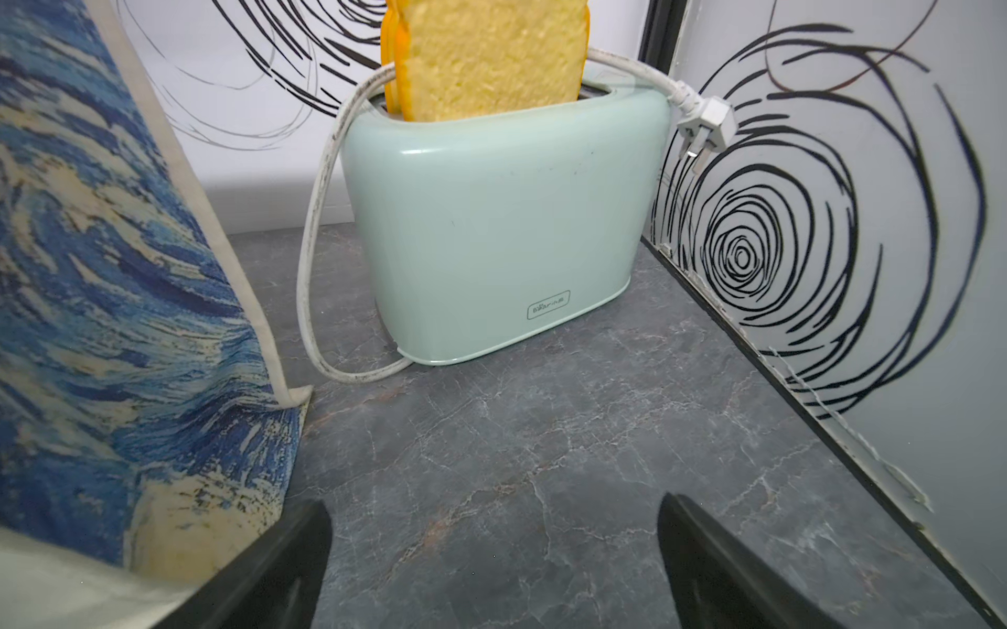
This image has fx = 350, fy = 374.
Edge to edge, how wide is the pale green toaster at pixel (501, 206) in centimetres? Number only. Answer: 14.8
